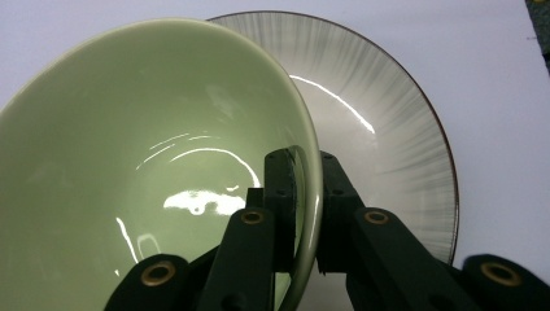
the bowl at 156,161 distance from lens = 13.9 cm.
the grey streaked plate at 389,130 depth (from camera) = 12.6 cm.
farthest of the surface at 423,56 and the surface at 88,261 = The surface at 423,56.
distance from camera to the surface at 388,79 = 12.3 cm.
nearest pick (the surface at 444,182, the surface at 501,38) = The surface at 444,182.
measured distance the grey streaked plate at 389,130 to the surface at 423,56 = 5.5 cm.
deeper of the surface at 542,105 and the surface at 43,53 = The surface at 43,53.
